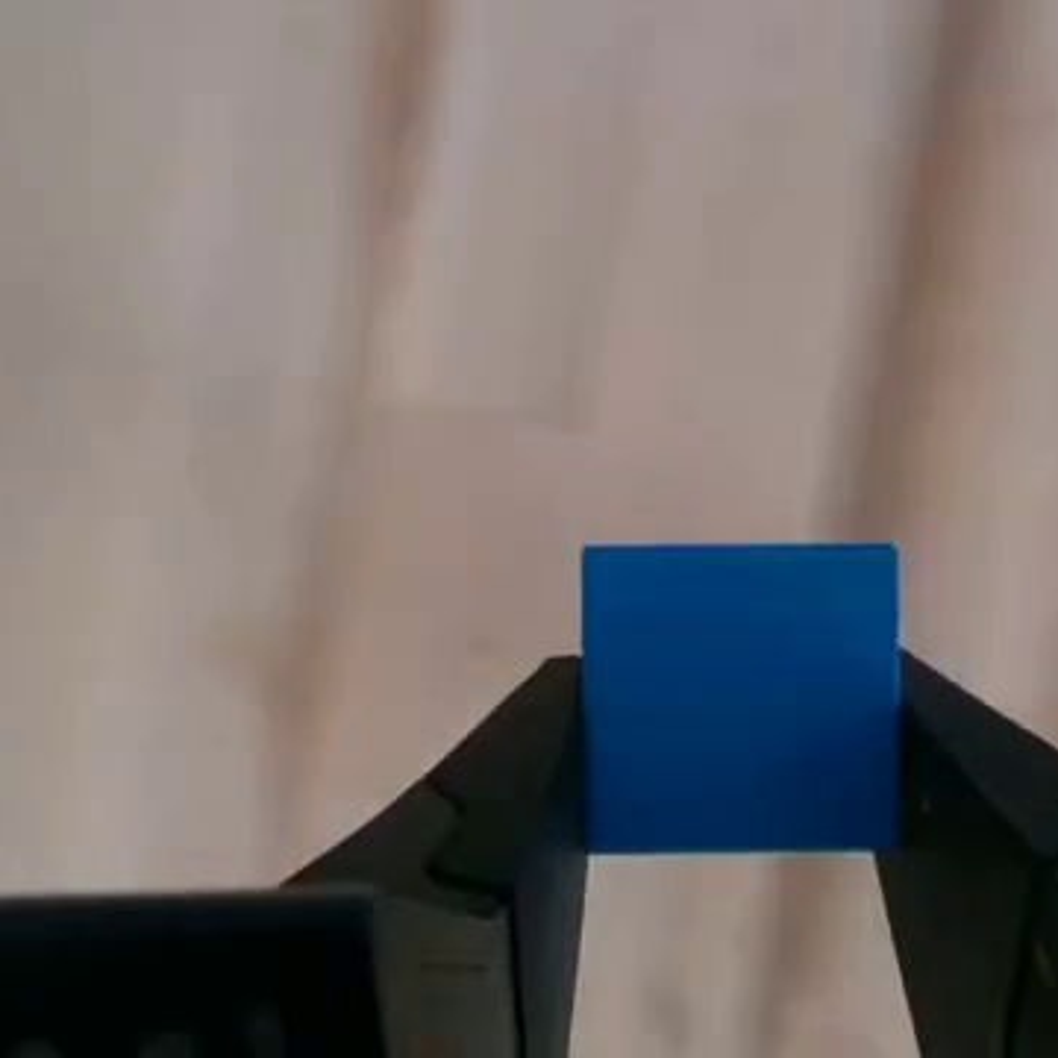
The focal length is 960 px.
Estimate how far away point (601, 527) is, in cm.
17.8
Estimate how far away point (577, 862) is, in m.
0.093
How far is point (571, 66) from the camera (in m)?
0.177
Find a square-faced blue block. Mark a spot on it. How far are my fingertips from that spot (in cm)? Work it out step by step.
Where the fingertips would meet: pixel (716, 694), depth: about 10.9 cm
Square-faced blue block: pixel (742, 662), depth: about 9.2 cm
Forward = object depth - fingertip depth = 9.2 - 10.9 = -1.7 cm
Right of the fingertips: about 0.1 cm
Down from the fingertips: about -0.6 cm
Distance = sqrt(forward^2 + right^2 + down^2) = sqrt((-1.7)^2 + 0.1^2 + (-0.6)^2) = 1.8 cm
